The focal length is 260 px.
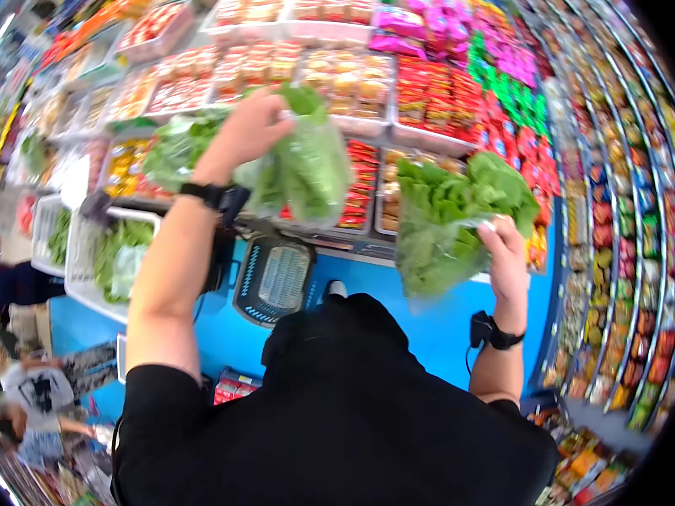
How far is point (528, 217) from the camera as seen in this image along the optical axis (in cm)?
46.3

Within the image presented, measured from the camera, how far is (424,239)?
0.451 m

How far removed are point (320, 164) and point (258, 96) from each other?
6.63 inches

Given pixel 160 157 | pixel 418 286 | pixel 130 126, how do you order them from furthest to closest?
pixel 130 126 > pixel 160 157 > pixel 418 286

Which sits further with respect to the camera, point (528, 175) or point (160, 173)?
point (528, 175)

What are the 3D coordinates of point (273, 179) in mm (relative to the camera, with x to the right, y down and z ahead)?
(-114, -134, 448)

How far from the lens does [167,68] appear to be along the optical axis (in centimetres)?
63.0

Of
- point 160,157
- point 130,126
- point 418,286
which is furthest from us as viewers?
point 130,126

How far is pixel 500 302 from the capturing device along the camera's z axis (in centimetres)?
35.3

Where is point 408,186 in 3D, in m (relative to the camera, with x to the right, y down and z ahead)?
(0.149, -0.137, 0.514)

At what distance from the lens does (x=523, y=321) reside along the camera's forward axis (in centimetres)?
32.9

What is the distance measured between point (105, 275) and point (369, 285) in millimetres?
1496

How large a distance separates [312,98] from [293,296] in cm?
128.1

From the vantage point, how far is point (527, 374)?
1744 mm

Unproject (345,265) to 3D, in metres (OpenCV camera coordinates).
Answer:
(0.055, 0.081, 1.672)

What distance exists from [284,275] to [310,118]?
132.4 centimetres

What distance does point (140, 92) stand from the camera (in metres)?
0.662

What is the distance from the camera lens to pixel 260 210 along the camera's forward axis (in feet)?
1.716

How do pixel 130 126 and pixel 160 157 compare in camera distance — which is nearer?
pixel 160 157

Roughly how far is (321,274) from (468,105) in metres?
1.276

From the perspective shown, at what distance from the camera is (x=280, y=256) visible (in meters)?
1.628

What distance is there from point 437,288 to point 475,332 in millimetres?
111
